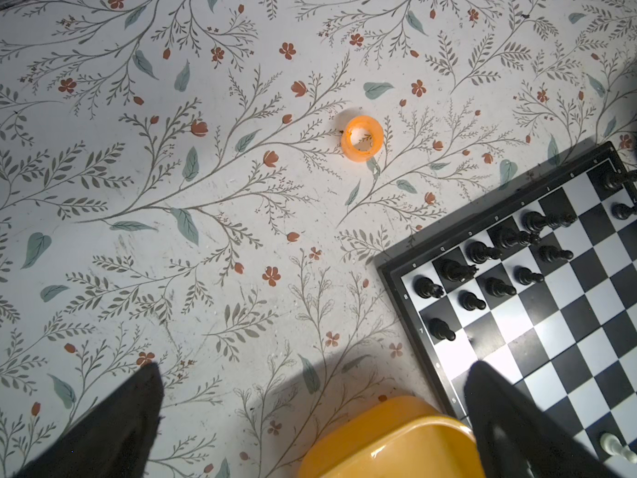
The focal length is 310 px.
Find the gripper displacement, left-right and up-down in the camera view, that aligns it with the white pawn at (609, 440). A rough figure will do. Write numbers in words. Answer: Two hundred seventy-two millimetres right, two hundred twenty-one millimetres down.
How far are the tips of the gripper jaws from the black-and-silver checked chessboard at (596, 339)? A rough figure will do. Write numbers in words. Answer: Three hundred forty-nine millimetres.
Say the depth of the white pawn at (609, 440). A rough figure will do. Write numbers in words. Answer: Two hundred eighty-two millimetres.
